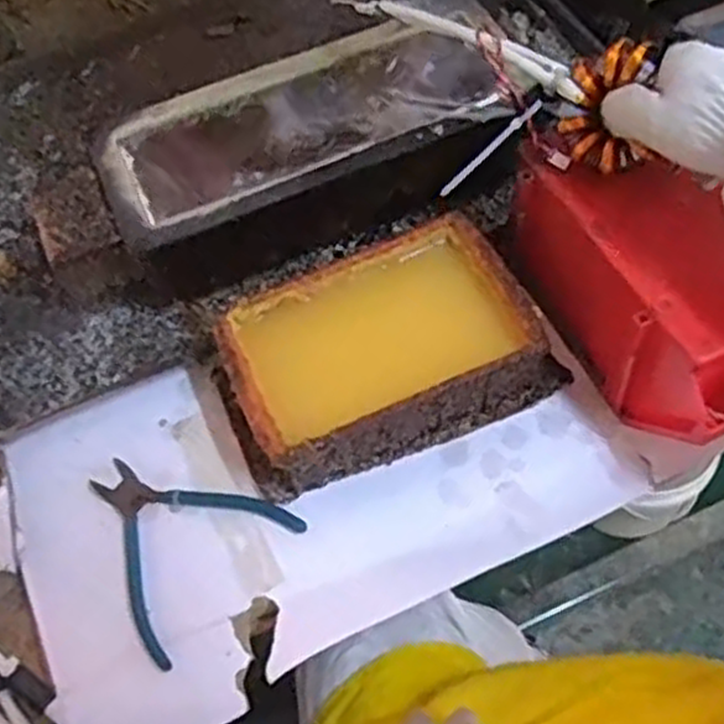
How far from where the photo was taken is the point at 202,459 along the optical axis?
0.627 metres

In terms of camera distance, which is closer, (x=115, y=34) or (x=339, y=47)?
(x=339, y=47)

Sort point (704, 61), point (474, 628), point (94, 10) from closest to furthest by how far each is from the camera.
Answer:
point (704, 61)
point (474, 628)
point (94, 10)

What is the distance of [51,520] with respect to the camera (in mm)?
604

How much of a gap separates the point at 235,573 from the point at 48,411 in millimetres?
193

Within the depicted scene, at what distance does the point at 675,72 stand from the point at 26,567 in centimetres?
51.6

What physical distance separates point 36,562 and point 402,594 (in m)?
0.245

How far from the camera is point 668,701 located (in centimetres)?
51.2

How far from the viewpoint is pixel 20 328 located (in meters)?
0.704

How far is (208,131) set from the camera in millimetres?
688

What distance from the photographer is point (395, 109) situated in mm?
666

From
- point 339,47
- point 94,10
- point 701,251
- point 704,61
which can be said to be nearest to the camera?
point 704,61

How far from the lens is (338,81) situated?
70.3 cm

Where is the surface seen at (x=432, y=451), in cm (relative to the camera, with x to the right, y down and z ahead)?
(4.9, 6.2, 61.0)

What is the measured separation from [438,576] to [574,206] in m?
0.264

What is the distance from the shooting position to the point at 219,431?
2.099ft

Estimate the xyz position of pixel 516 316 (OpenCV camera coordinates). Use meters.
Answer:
(0.106, -0.031, 0.595)

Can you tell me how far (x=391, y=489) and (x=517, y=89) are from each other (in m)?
0.284

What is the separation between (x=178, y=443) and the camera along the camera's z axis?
0.638 meters

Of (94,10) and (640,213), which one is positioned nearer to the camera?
(640,213)

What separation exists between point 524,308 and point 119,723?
36.7cm

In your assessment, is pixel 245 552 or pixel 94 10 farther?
pixel 94 10

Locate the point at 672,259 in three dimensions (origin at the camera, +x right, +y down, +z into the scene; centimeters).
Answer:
(20.7, -6.9, 57.6)
